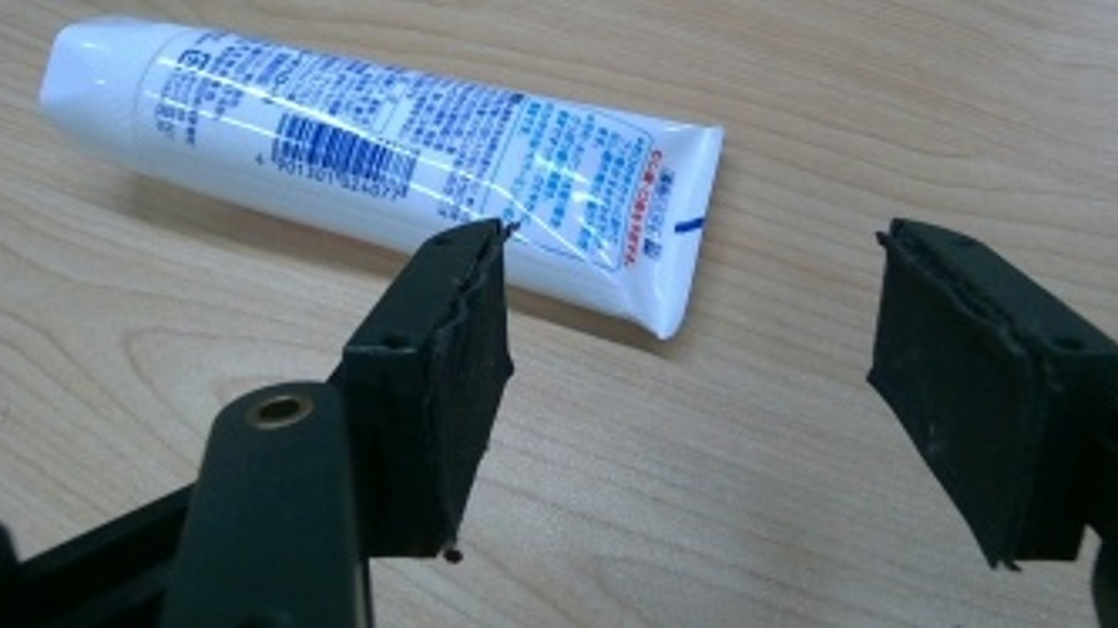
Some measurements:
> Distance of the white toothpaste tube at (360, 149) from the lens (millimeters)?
158mm
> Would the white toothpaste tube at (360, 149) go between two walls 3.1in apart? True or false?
true
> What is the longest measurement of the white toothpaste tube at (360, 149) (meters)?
0.153m
